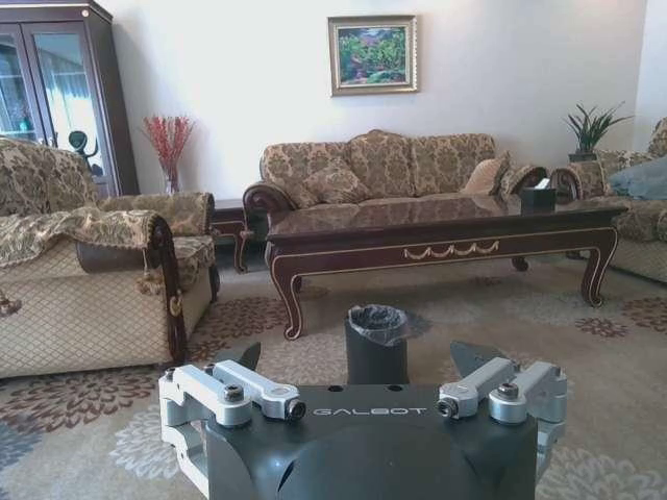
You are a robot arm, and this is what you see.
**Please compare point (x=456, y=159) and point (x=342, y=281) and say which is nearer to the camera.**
point (x=342, y=281)

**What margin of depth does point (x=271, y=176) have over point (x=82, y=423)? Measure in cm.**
approx. 186 cm

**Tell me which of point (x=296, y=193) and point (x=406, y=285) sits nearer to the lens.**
point (x=406, y=285)

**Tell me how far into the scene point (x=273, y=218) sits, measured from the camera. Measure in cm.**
approx. 247 cm

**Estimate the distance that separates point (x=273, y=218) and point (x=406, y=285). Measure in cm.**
approx. 93 cm

